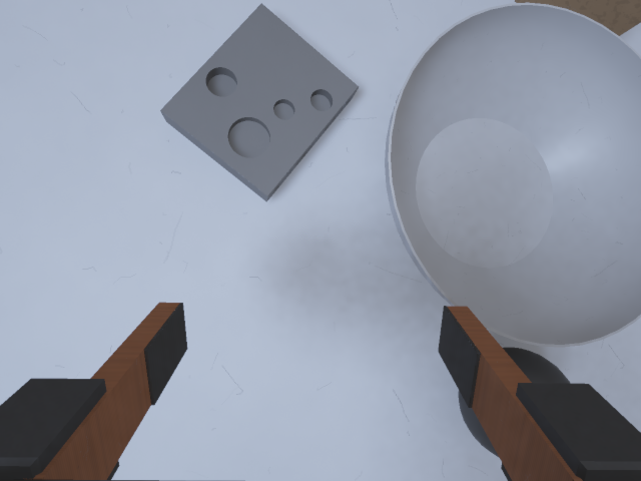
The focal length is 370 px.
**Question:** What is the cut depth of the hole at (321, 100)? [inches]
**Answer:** 0.3 inches.

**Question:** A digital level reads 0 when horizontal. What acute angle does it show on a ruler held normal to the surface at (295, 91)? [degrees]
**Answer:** 90°.

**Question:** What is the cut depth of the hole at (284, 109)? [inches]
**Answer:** 0.2 inches.

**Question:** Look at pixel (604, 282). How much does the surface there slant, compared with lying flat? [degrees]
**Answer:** 57°.

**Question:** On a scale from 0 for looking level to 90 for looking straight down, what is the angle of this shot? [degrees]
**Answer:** 79°.

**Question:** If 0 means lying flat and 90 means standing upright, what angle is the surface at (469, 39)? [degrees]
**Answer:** 65°.

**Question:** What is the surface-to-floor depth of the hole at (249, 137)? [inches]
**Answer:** 0.2 inches.

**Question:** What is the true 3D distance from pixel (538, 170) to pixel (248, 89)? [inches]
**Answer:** 8.5 inches.

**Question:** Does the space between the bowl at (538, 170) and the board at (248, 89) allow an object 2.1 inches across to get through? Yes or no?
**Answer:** No.

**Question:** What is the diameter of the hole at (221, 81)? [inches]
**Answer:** 0.7 inches.

